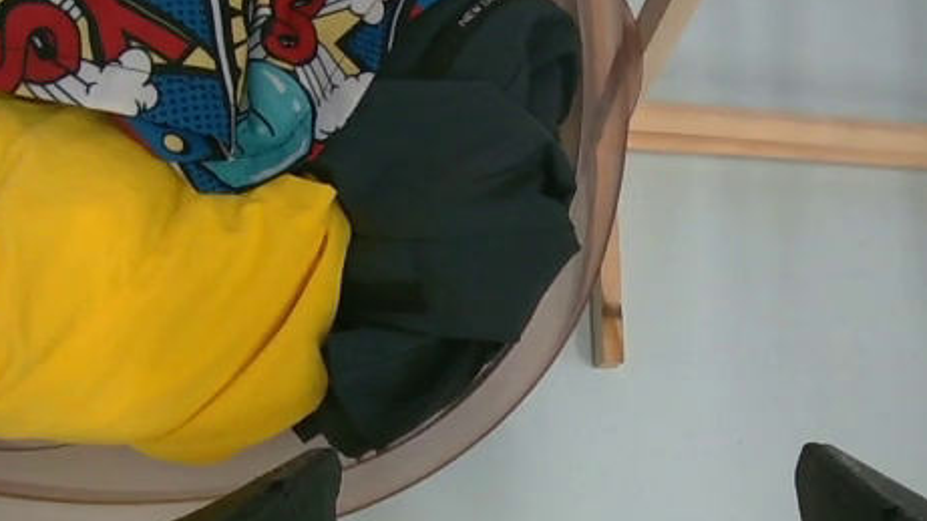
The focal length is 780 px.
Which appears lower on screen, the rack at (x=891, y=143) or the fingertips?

The fingertips are lower in the camera image.

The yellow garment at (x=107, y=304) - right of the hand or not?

No

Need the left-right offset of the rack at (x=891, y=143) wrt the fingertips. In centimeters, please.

Measured left/right from the fingertips, the rack at (x=891, y=143) sits 19.9 centimeters right.

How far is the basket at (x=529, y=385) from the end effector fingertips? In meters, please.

The gap from the gripper tips to the basket at (x=529, y=385) is around 0.186 meters.

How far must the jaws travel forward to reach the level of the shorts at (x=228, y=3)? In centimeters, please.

Depth-wise, along the approach, the shorts at (x=228, y=3) lies in front of the fingers by 22.2 centimeters.

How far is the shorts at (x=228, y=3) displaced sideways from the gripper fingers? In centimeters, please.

The left-right offset of the shorts at (x=228, y=3) with respect to the end effector is 13.0 centimeters left.

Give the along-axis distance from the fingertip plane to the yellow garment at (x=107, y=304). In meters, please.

Depth-wise, along the approach, the yellow garment at (x=107, y=304) lies in front of the fingers by 0.119 meters.

